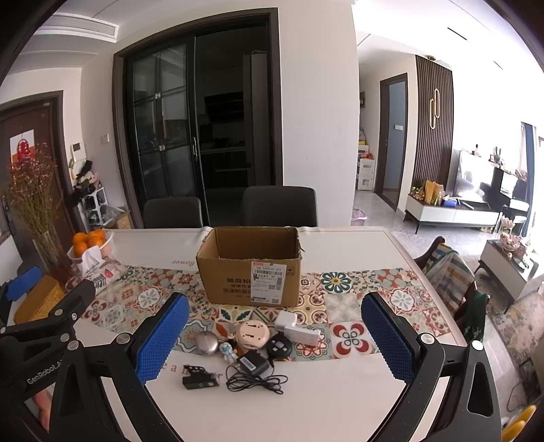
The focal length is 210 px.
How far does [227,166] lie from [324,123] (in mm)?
2447

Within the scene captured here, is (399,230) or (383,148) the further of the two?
(383,148)

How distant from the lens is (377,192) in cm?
360.0

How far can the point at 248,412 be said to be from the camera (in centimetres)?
27.6

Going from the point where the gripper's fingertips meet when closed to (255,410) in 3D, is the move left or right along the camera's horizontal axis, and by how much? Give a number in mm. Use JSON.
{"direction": "left", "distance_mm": 36}

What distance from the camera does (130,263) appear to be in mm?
670

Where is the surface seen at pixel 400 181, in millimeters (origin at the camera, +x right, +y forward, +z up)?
(1819, 2575, 769)

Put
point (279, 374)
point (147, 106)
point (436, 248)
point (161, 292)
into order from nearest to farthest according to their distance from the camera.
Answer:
point (279, 374) < point (161, 292) < point (436, 248) < point (147, 106)

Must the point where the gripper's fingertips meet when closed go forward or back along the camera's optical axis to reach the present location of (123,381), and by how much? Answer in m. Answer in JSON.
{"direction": "back", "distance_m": 0.088}

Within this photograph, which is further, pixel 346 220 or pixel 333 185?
pixel 346 220

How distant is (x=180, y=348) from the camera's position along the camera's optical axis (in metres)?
0.39

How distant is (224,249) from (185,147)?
4.799 ft

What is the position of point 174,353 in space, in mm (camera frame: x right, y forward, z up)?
(-226, 379, -270)

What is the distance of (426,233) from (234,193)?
120.84 inches

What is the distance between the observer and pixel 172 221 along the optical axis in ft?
3.14

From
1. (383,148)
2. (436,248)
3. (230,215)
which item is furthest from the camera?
(383,148)

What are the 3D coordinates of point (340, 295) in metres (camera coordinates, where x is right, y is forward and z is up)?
(0.179, 0.535, -0.166)

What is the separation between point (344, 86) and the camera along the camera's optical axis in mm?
1231

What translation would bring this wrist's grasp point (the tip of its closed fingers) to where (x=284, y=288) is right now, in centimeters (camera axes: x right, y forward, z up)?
(2.2, 34.5, -9.0)

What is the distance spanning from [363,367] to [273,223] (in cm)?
79.0

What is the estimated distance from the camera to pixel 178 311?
94mm

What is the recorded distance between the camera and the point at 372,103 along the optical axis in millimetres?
3062

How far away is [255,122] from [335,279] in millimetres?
1524

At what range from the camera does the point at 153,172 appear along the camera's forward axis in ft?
5.69

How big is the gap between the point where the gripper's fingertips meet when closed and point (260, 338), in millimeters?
325

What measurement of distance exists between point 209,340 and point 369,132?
4.24m
